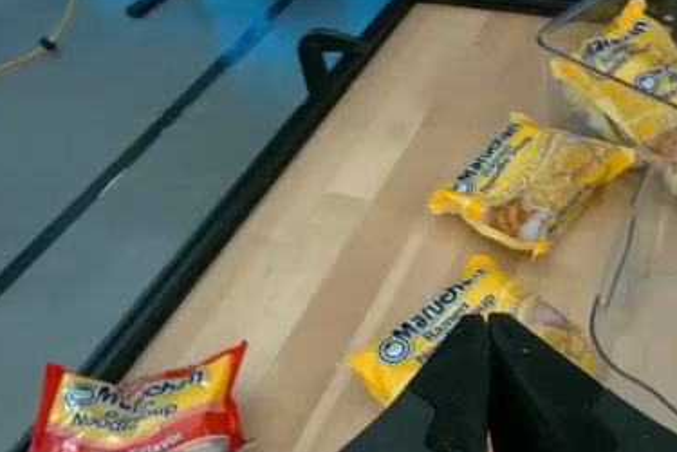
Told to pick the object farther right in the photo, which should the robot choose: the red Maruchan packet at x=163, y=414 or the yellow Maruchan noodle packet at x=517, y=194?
the yellow Maruchan noodle packet

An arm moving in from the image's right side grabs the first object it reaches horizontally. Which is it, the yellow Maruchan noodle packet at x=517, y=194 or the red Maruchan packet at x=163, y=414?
the yellow Maruchan noodle packet

